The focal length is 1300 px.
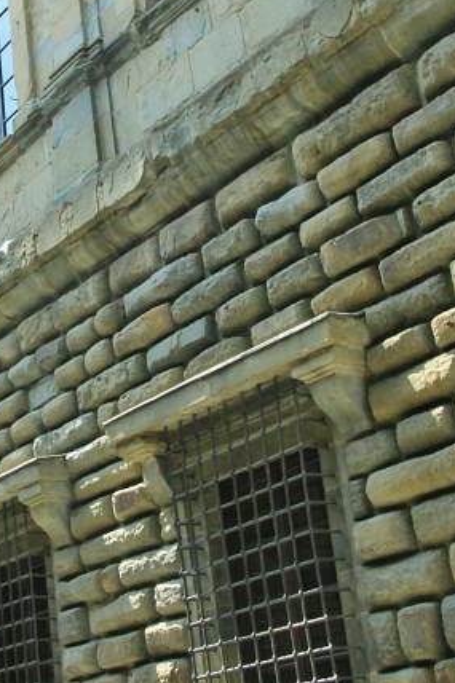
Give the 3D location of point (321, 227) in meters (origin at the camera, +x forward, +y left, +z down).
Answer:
(5.84, -0.42, -0.51)

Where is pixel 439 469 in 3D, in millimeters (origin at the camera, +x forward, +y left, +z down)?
(5127, -812, 491)

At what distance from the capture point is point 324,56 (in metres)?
5.86

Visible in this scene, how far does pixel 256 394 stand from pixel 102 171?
193 centimetres

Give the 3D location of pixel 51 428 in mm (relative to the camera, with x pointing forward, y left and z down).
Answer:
(7524, 1021, 505)

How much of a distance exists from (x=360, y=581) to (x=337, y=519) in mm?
326

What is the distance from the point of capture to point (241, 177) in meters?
6.33

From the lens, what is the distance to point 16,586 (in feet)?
26.0

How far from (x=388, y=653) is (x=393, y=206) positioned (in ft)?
5.97

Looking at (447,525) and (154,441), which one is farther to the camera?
(154,441)

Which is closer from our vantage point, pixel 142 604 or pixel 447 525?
pixel 447 525

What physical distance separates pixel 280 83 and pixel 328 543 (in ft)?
6.94

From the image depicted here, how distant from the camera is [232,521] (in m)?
6.40

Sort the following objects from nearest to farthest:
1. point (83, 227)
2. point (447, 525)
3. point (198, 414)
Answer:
point (447, 525)
point (198, 414)
point (83, 227)

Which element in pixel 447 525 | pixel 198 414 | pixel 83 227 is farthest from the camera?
pixel 83 227

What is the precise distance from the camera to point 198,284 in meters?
6.48

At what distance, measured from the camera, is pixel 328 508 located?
5.80 metres

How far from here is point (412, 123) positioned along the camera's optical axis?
18.0 ft

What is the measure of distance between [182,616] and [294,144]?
2.31m

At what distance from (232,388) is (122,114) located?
227 cm

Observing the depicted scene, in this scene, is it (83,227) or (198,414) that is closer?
(198,414)

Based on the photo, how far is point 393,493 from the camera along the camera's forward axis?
17.4 feet

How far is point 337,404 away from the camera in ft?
18.1
